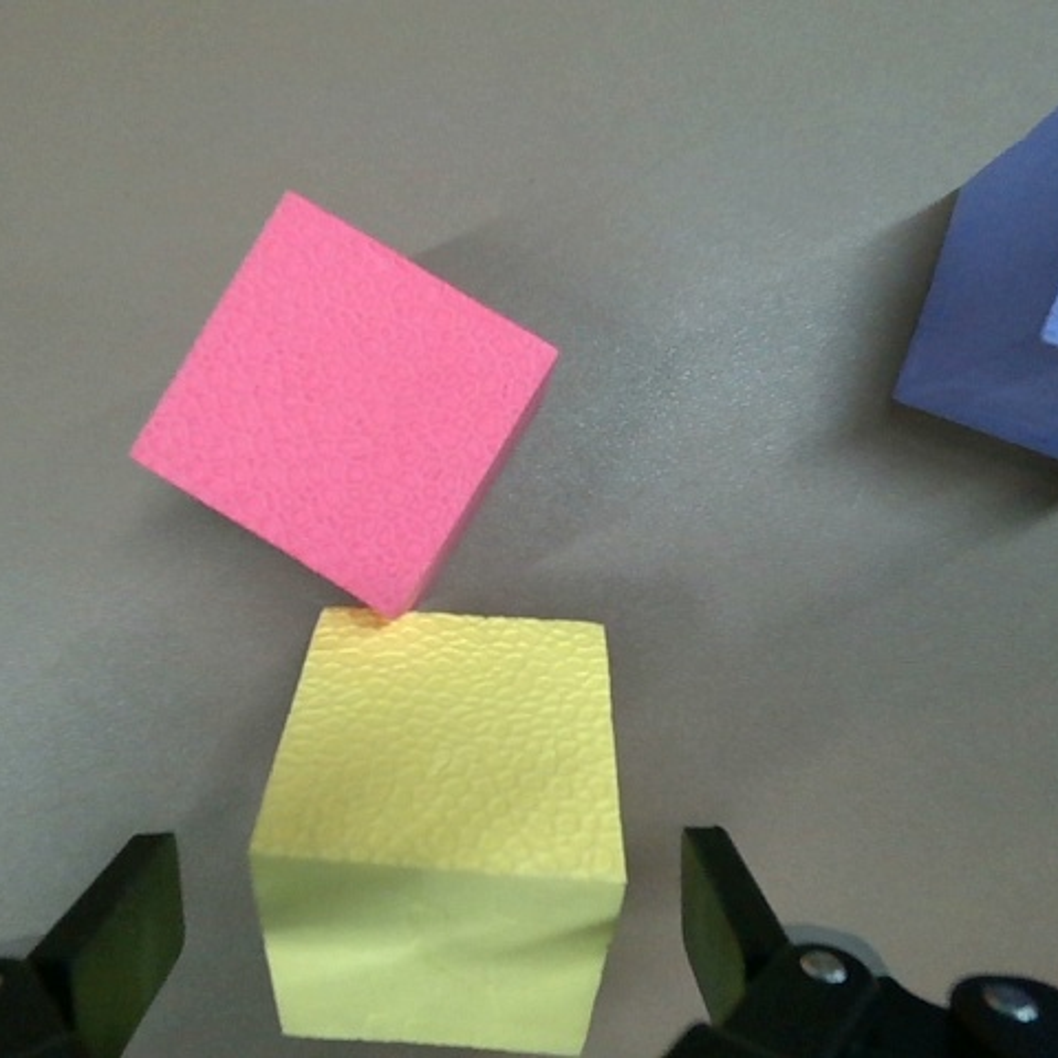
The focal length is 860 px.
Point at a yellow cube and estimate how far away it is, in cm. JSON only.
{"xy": [437, 869], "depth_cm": 13.3}
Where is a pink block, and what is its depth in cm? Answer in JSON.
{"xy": [344, 406], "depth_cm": 16.1}
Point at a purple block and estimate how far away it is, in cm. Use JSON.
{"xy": [1050, 342], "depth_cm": 15.5}
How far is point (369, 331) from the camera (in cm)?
16.1
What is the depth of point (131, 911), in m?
0.127
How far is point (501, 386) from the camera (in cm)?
16.0
